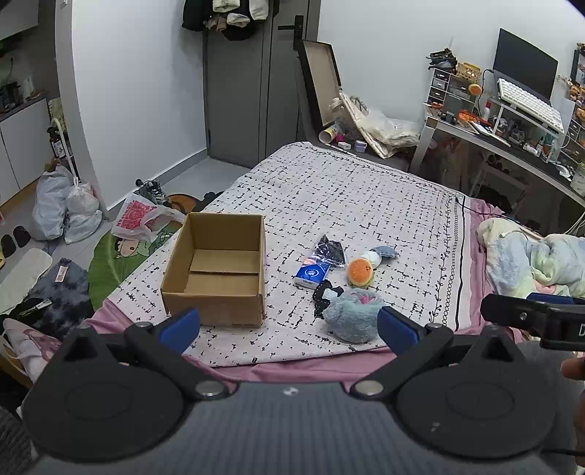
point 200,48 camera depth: 52.3 in
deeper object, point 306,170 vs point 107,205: point 107,205
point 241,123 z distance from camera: 63.8 in
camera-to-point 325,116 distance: 42.5 in
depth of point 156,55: 42.7 in
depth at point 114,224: 44.6 in
